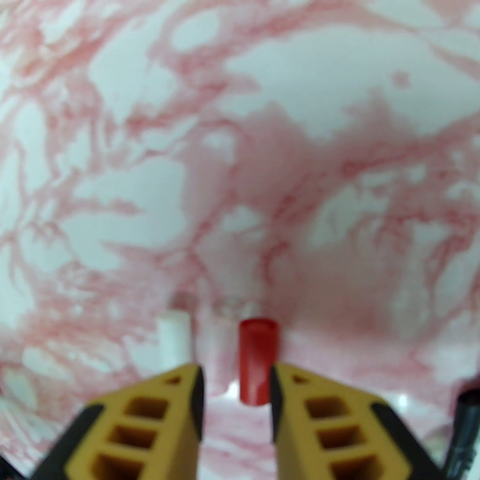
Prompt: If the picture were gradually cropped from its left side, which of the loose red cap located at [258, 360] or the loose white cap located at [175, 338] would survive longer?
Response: the loose red cap

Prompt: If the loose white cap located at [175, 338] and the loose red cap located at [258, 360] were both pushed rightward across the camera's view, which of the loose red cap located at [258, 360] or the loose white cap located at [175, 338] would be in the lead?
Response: the loose red cap

